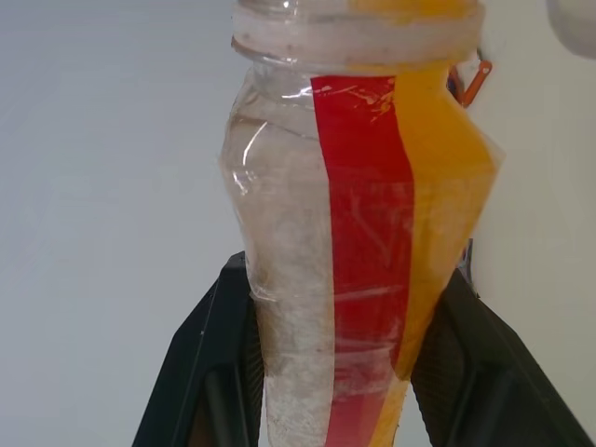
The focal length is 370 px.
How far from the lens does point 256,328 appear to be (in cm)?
7.3

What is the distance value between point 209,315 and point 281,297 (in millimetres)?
13

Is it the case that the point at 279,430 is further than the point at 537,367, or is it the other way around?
the point at 279,430

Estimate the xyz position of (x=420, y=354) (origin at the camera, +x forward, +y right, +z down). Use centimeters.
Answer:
(7.6, 2.5, 2.7)

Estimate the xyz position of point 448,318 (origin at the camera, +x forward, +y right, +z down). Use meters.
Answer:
(0.064, 0.026, 0.016)

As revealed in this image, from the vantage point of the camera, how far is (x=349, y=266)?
61 mm

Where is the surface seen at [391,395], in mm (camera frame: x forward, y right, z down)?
(80, 20, 38)

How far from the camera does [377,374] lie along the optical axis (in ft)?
0.24

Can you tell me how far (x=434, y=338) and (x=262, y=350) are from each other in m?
0.04

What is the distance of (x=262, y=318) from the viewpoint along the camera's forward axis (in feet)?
0.24

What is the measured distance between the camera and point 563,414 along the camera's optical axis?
5.8cm

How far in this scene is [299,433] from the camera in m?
0.09

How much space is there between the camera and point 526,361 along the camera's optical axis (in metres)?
0.06

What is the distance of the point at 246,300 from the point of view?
0.227 feet

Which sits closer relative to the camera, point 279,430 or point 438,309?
point 438,309

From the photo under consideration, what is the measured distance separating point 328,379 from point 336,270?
2.8 centimetres

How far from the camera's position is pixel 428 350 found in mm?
71

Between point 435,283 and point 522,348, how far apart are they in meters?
0.02

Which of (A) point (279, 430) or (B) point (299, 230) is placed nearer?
(B) point (299, 230)

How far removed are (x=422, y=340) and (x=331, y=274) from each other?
26 mm

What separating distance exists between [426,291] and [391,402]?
1.33 inches
